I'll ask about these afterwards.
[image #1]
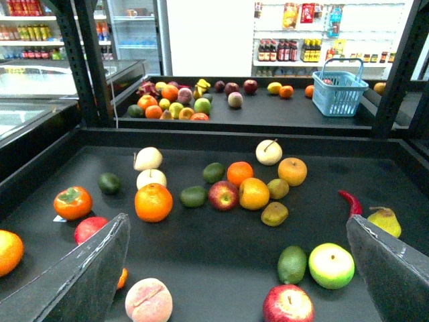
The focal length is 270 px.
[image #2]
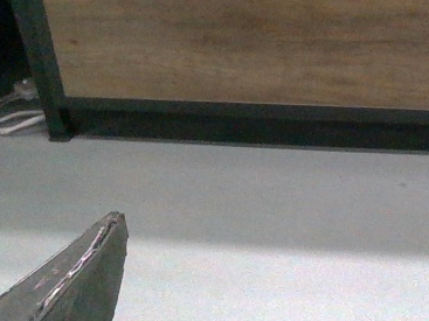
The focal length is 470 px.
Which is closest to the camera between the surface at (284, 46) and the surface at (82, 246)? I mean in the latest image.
The surface at (82, 246), by the look of it.

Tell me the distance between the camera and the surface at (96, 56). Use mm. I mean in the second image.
Estimated at 1002 millimeters.

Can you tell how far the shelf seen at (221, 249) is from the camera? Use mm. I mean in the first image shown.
The shelf seen at (221, 249) sits about 609 millimeters away.

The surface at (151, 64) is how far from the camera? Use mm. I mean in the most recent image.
Around 984 millimeters.

